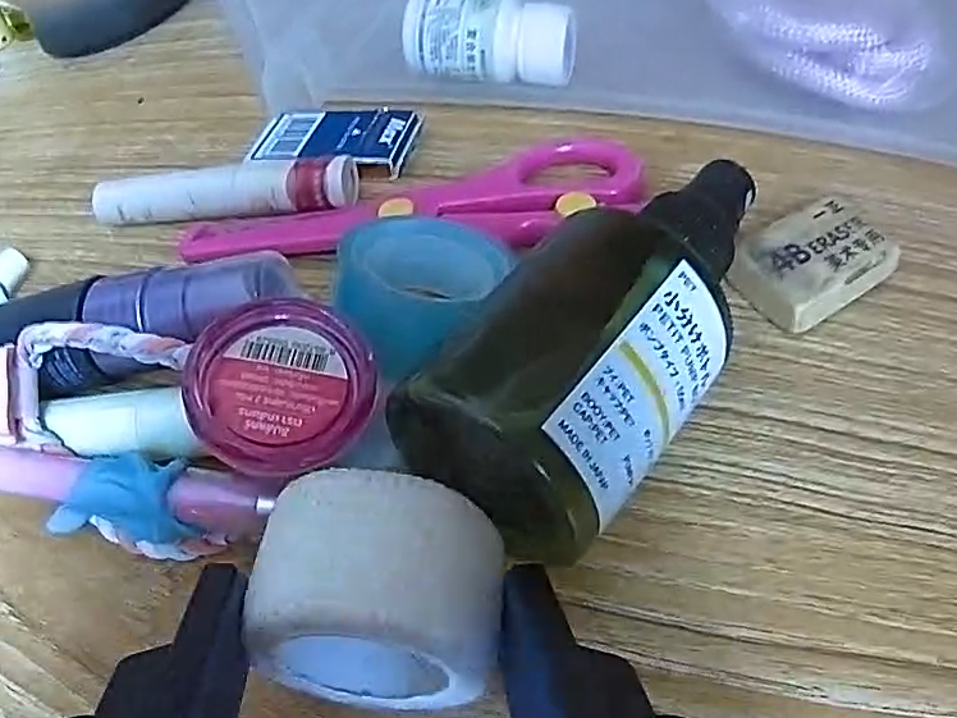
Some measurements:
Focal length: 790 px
- If the hand sits mid-frame, which side of it, right or left, has more room to spare because of the eraser?
[a] right [b] left
- b
- Knock the eraser into the beige tape roll: which way does the beige tape roll go on camera, left or right?
[a] right [b] left
- b
- To touch the beige tape roll, would the camera have to travel farther than the white pill bottle located at (490, 35) is from it?
[a] no [b] yes
- a
- After turning this image 90 degrees to the right, is the pink round tin located at (283, 384) in the top or bottom half?
[a] top [b] bottom
- a
- Should I advise someone starting from the purple-capped bottle located at (127, 315) to search to the left in the image for the beige tape roll?
[a] no [b] yes
- a
